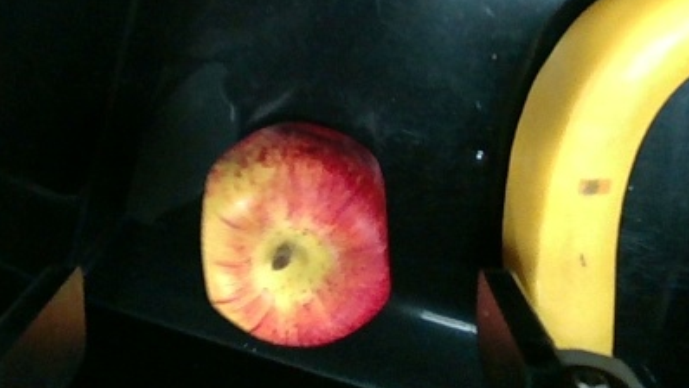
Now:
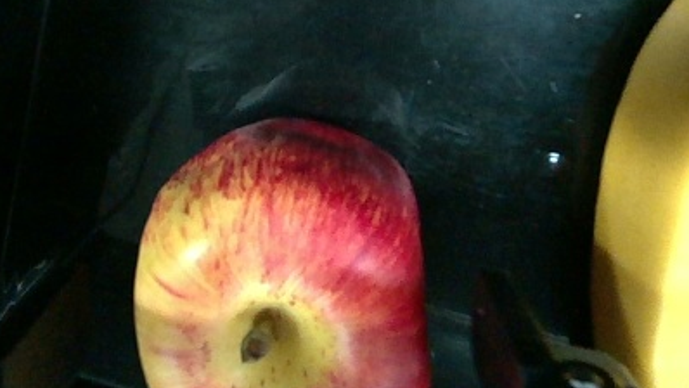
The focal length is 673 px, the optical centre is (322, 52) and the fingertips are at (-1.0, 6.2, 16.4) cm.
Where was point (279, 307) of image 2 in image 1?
[295, 237]
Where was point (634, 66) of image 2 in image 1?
[529, 92]
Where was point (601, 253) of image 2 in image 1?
[508, 220]
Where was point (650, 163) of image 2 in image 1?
[534, 154]
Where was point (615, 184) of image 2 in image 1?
[516, 171]
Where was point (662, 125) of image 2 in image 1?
[541, 129]
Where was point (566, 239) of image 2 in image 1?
[486, 211]
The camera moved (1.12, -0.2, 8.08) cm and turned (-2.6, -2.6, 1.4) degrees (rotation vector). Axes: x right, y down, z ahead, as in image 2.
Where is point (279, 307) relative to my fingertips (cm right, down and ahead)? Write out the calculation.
Match in image 1: (295, 237)
Lens distortion: small
Without the rotation = (295, 237) rotated by (2.6, 2.6, -1.4) degrees = (330, 205)
Shift in y = 205 - 307 = -102 px
Pixels from centre = 205 - 52 = 153 px
Depth = (focal length × move down - pixels from centre × move ahead) / shift = (673 × (-0.2) - 153 × 8.08) / (-102) = (-134.6 - 1236.24) / (-102) = -1370.84 / (-102) = 13.4 cm
Right of the camera = (x - centre x) × depth / focal length = (279 - 322) × 13.4 / 673 = -0.9 cm
Down from the camera = (y - centre y) × depth / focal length = (307 - 52) × 13.4 / 673 = 5.1 cm
From the fingertips = (right, down, depth) - fingertips = (-0.9, 5.1, 13.4) - (-1.0, 6.2, 16.4) = (0.1, -1.1, -3.0) cm
If I closed now, would that point be between the fingertips? maybe
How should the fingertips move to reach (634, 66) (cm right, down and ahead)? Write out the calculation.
Match in image 1: (529, 92)
Lens distortion: small
Without the rotation = (529, 92) rotated by (2.6, 2.6, -1.4) degrees = (563, 56)
Shift in x = 563 - 634 = -71 px
Pixels from centre = 563 - 322 = 241 px
Depth = (focal length × move right - pixels from centre × move ahead) / shift = (673 × 1.12 - 241 × 8.08) / (-71) = (753.76 - 1947.28) / (-71) = -1193.52 / (-71) = 16.8 cm
Right of the camera = (x - centre x) × depth / focal length = (634 - 322) × 16.8 / 673 = 7.8 cm
Down from the camera = (y - centre y) × depth / focal length = (66 - 52) × 16.8 / 673 = 0.3 cm
From the fingertips = (right, down, depth) - fingertips = (7.8, 0.3, 16.8) - (-1.0, 6.2, 16.4) = (8.8, -5.9, 0.4) cm
If I closed now, would that point be between the fingertips? no
